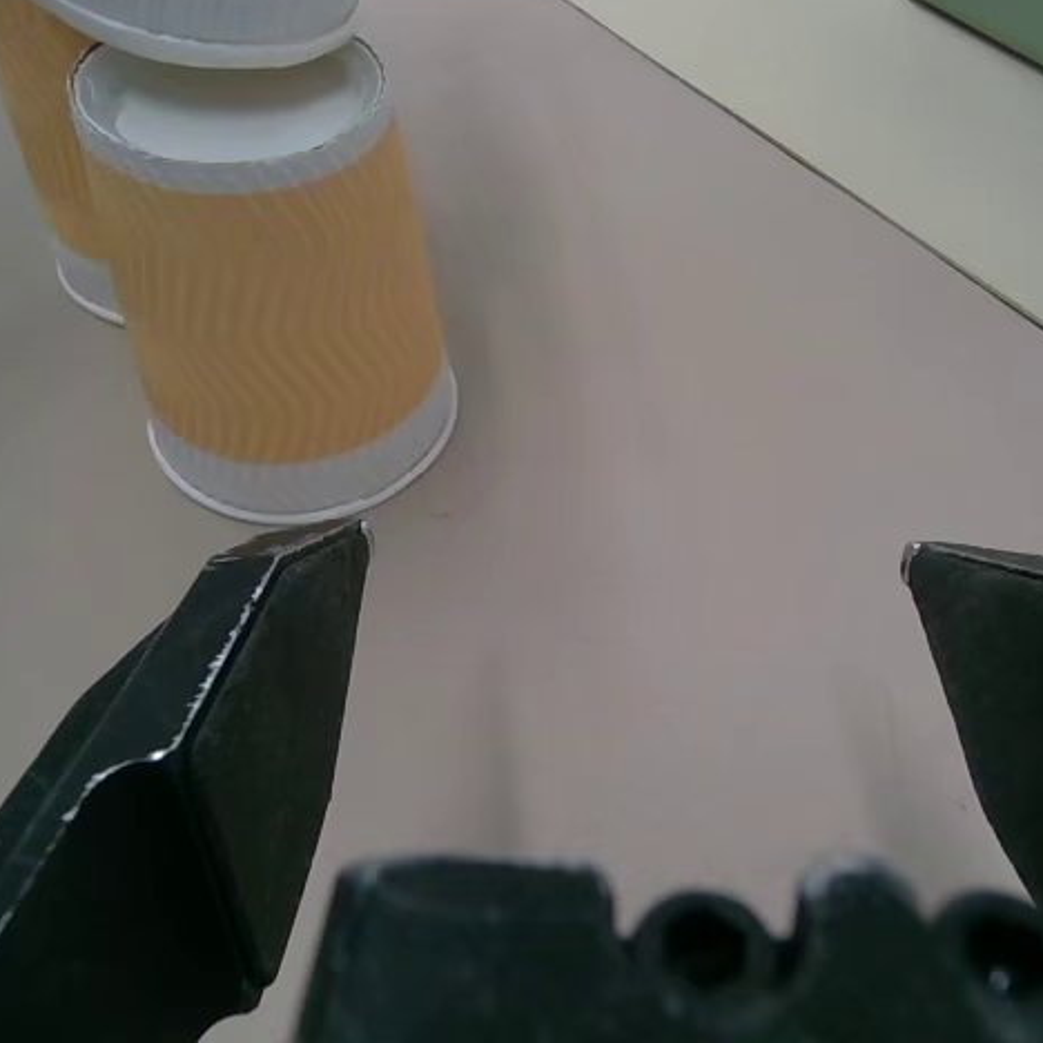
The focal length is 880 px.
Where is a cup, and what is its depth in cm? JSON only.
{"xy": [257, 206], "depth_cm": 14.9}
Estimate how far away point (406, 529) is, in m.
0.21
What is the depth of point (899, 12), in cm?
41.1
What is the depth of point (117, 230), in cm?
15.5
